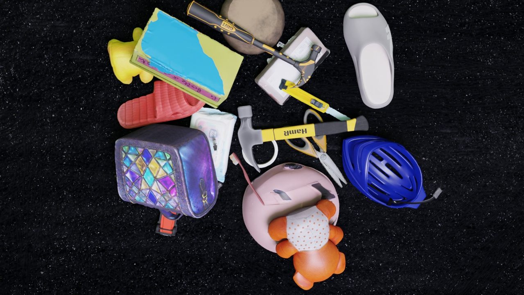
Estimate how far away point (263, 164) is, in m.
0.971
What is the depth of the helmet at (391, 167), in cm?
89.1
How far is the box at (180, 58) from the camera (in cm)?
83.9
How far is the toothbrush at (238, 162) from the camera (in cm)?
92.2
